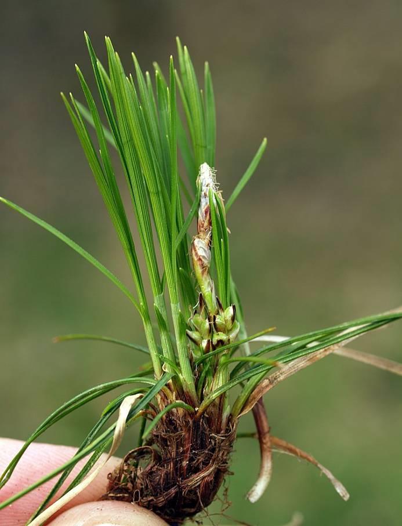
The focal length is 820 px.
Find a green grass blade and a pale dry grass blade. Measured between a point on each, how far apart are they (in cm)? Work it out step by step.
Green grass blade: at (246, 174), depth ≈ 14.4 cm
Pale dry grass blade: at (264, 453), depth ≈ 14.8 cm
Gap in the image plane ≈ 5.0 cm
Depth gap = 14.8 − 14.4 = 0.4 cm
Distance = √(gap in the image plane² + depth gap²) = √(5.0² + 0.4²) = 5.0 cm
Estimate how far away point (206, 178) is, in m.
0.13
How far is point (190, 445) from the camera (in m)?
0.14
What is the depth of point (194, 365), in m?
0.14
